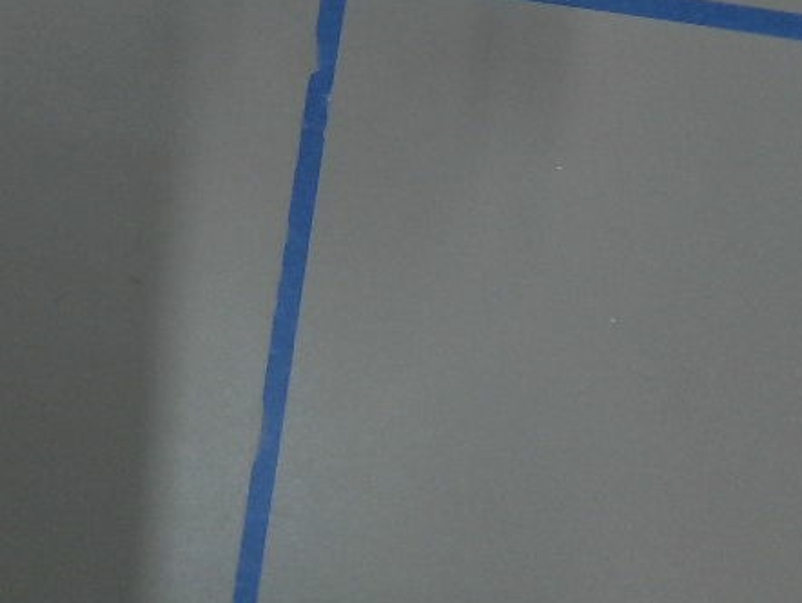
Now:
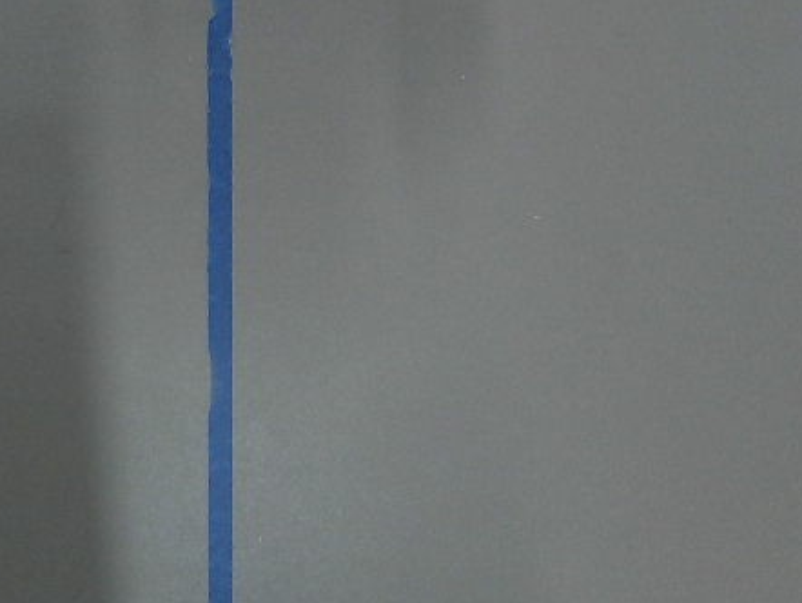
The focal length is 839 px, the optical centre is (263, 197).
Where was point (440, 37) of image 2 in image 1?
[539, 122]
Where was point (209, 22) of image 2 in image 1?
[311, 76]
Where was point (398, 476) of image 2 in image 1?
[432, 554]
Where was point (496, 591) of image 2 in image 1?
out of view
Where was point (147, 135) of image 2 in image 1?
[233, 179]
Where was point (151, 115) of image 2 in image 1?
[240, 160]
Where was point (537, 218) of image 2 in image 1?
[611, 318]
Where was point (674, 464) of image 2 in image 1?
[713, 585]
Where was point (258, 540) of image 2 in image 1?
[283, 595]
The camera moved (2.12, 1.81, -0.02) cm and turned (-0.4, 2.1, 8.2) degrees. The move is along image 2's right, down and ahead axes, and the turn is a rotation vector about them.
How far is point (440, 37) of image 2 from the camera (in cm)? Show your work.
Same point in image 1: (539, 122)
Lens distortion: small
Without the rotation = (539, 122) rotated by (0.4, -2.1, -8.2) degrees = (492, 81)
Disparity in x = 492 − 440 = 52 px
Pixels from centre = 492 − 263 = 229 px
Depth = (focal length × move right − pixels from centre × move ahead) / disparity = (839 × 2.12 − 229 × (-0.02)) / 52 = (1778.68 − (-4.58)) / 52 = 1783.26 / 52 = 34.3 cm
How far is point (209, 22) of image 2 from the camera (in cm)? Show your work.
Same point in image 1: (311, 76)
Lens distortion: small
Without the rotation = (311, 76) rotated by (0.4, -2.1, -8.2) degrees = (262, 67)
Disparity in x = 262 − 209 = 53 px
Pixels from centre = 262 − 263 = -1 px
Depth = (focal length × move right − pixels from centre × move ahead) / disparity = (839 × 2.12 − (-1) × (-0.02)) / 53 = (1778.68 − 0.02) / 53 = 1778.66 / 53 = 33.6 cm
